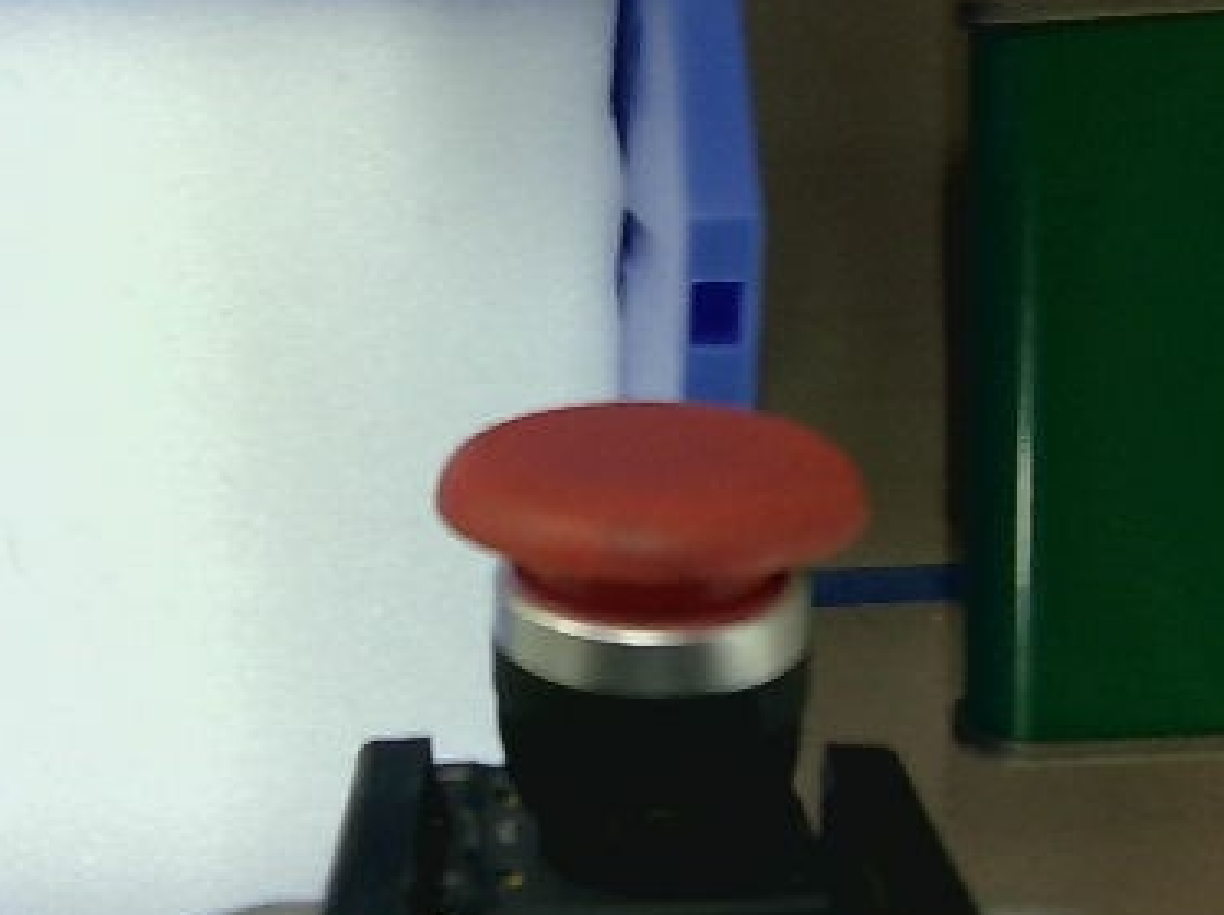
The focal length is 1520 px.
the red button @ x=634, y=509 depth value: 133 mm
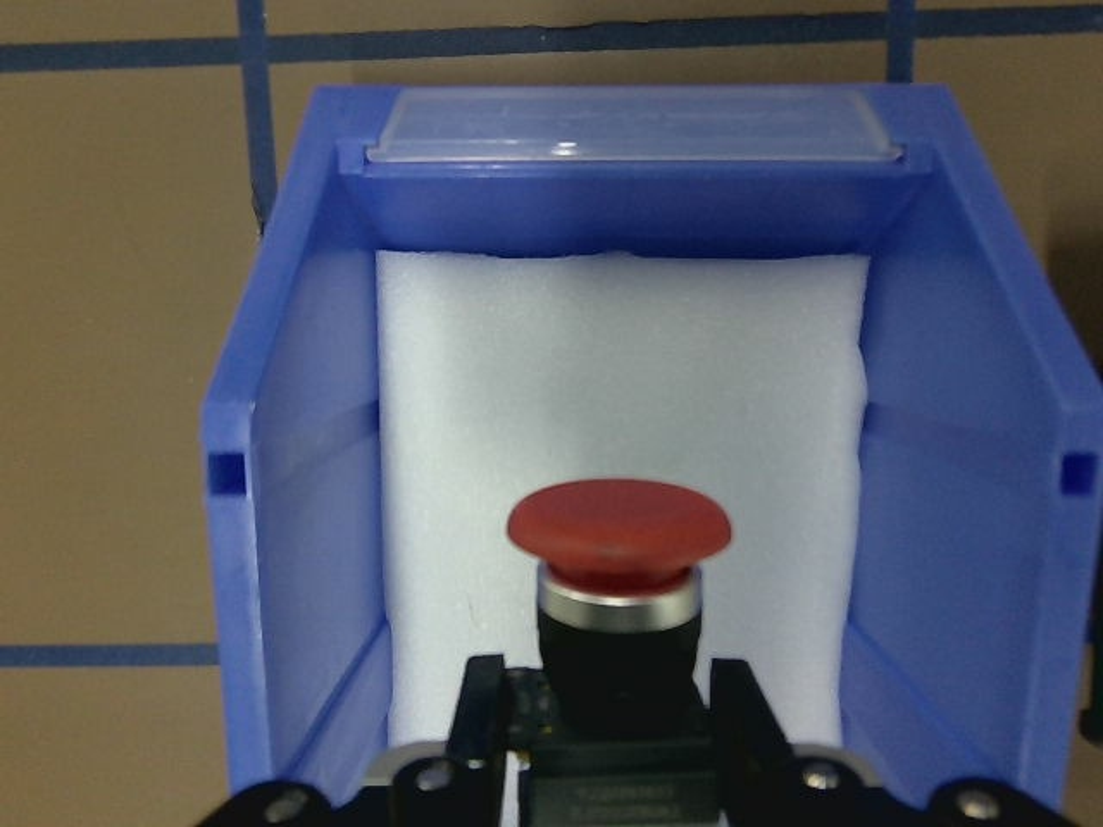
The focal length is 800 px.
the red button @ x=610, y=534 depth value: 134 mm
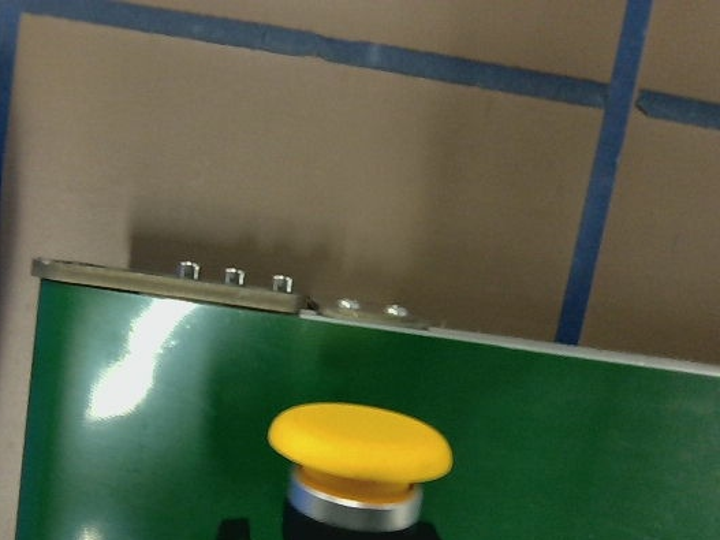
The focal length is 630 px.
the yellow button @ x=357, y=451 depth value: 140 mm
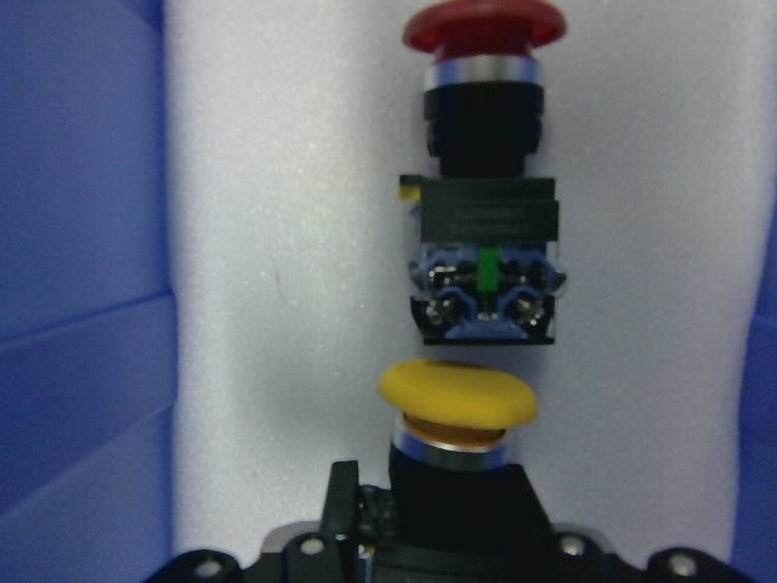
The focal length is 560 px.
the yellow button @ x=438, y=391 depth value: 145 mm
